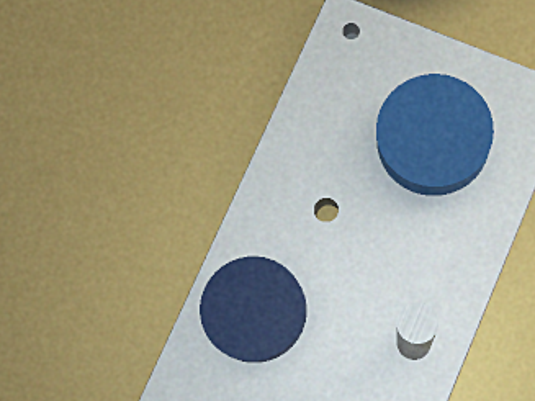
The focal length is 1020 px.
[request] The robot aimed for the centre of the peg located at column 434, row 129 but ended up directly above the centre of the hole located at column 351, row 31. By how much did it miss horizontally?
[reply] About 4.8cm
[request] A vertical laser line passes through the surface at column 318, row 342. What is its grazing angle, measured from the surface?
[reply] About 90°
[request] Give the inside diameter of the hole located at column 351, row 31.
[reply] About 0.6cm
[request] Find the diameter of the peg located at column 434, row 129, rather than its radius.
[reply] About 3.8cm
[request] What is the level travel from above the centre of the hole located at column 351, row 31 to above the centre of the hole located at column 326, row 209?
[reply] About 6.3cm
